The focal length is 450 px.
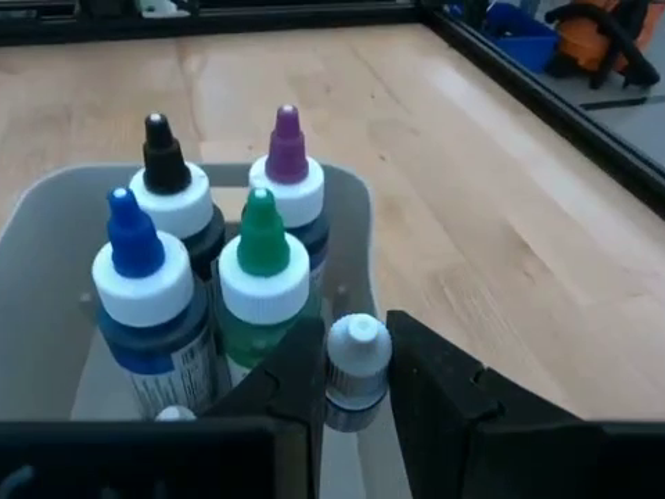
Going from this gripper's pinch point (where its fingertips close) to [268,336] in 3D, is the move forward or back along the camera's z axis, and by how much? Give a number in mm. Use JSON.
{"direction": "forward", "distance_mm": 27}

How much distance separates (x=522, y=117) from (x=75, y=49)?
17.18 inches

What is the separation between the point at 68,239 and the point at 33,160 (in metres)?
0.168

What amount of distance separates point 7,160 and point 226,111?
0.166 meters

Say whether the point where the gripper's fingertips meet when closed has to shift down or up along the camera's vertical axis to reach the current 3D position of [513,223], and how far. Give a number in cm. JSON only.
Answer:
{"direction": "up", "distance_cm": 3.6}

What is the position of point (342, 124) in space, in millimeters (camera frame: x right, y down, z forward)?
(8, -105, 378)

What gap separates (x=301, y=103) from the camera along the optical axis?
39.6 centimetres

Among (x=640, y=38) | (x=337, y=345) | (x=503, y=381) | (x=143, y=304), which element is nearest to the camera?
(x=503, y=381)

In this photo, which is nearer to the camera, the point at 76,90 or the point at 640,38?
the point at 76,90

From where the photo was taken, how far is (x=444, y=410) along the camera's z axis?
6.8 cm

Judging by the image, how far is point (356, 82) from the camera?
43.3 centimetres

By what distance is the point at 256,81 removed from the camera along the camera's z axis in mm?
418

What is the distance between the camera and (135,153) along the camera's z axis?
32.5 cm

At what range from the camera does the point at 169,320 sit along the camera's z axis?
0.442 feet

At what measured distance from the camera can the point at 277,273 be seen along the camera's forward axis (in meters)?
0.130

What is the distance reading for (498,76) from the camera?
18.12 inches

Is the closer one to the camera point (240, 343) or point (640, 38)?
point (240, 343)

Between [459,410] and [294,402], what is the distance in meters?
0.023

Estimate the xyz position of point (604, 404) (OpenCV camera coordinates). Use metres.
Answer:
(0.131, 0.075, 0.221)

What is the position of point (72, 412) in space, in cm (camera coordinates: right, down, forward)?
(-11.4, 7.2, 19.1)

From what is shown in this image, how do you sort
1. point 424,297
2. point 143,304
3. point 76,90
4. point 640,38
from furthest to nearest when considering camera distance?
1. point 640,38
2. point 76,90
3. point 424,297
4. point 143,304

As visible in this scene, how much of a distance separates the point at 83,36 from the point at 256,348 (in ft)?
1.484

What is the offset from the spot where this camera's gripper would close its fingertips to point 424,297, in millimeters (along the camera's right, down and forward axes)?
(46, 8, 147)

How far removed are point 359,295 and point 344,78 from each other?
1.034 ft

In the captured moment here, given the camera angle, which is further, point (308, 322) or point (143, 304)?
point (143, 304)

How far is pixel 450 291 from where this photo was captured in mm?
261

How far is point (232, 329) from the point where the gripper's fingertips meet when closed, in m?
0.047
